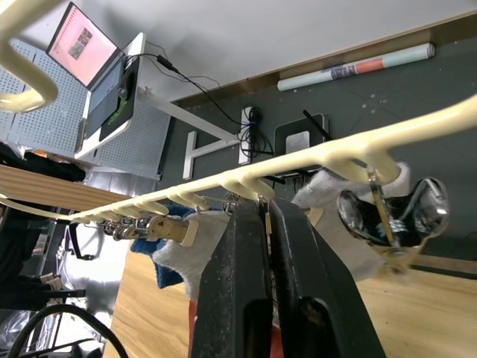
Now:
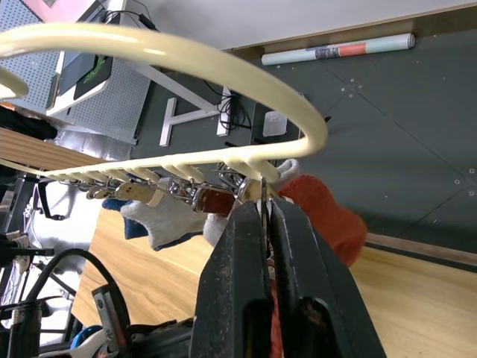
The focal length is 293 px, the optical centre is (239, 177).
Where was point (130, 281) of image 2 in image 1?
[161, 322]
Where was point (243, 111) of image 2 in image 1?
[263, 138]
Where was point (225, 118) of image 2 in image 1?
[246, 146]
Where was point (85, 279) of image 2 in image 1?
[116, 321]
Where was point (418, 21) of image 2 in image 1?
[435, 30]
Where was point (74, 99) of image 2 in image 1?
[100, 141]
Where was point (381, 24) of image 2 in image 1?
[396, 37]
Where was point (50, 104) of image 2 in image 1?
[78, 147]
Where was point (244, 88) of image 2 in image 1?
moved
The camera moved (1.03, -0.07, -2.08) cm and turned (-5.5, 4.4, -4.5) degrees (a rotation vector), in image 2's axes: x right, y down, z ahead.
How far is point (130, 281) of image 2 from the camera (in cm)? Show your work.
In image 1: (161, 322)
Lens distortion: small
Corrected for the turn = (161, 322) rotated by (5.5, -4.4, 4.5) degrees = (130, 284)
Parallax in y = 284 - 281 = 3 px, too small to triangulate
Depth by eye ~ 53.5 cm
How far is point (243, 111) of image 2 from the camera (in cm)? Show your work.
In image 1: (263, 138)
Lens distortion: small
Corrected for the turn = (263, 138) rotated by (5.5, -4.4, 4.5) degrees = (245, 110)
Parallax in x = 245 - 243 = 2 px, too small to triangulate
Depth by eye ~ 137.5 cm
